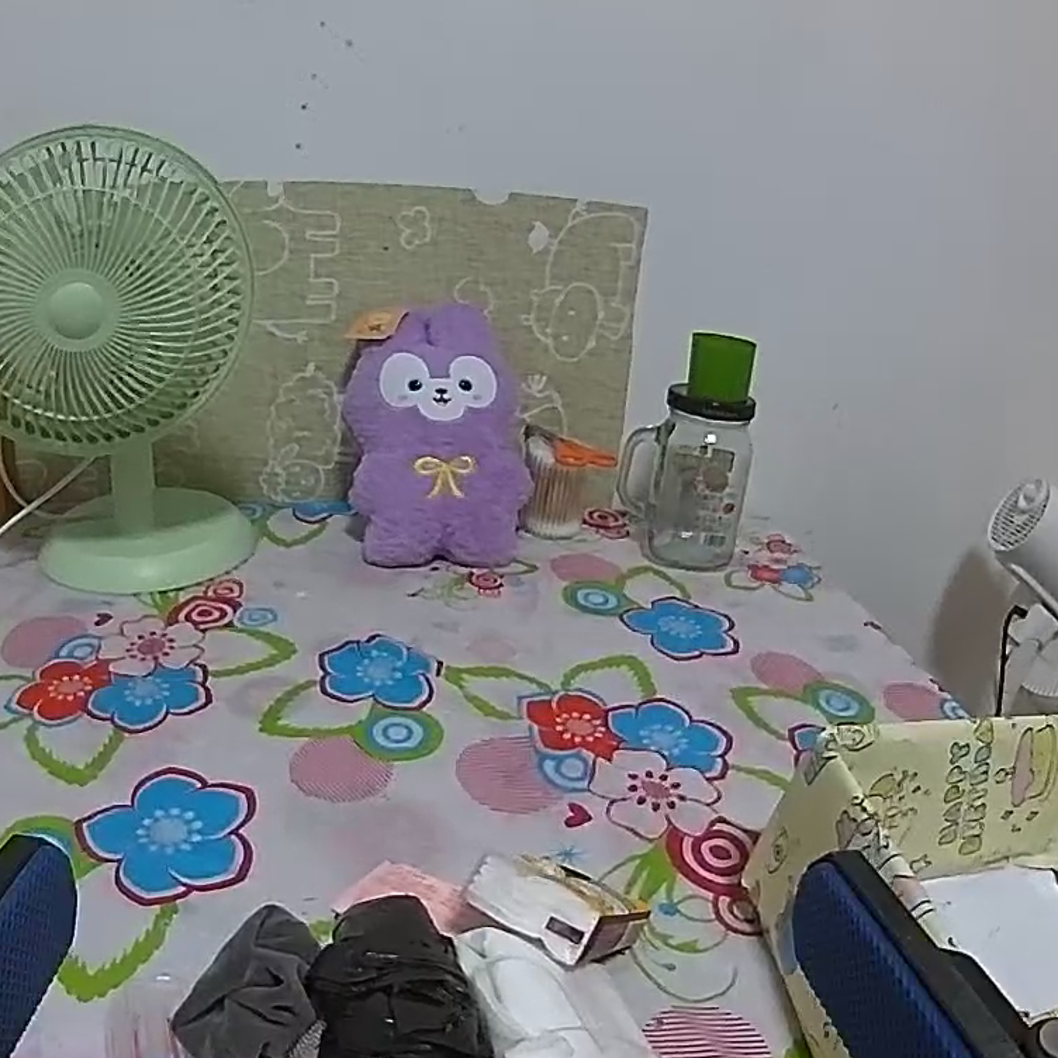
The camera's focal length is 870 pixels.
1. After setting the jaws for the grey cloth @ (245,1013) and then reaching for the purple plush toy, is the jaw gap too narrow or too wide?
too narrow
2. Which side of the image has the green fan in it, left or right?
left
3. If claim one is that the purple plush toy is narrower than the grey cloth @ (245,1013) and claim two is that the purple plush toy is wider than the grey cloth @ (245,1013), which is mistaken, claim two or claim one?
claim one
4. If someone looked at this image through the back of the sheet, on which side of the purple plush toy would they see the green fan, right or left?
right
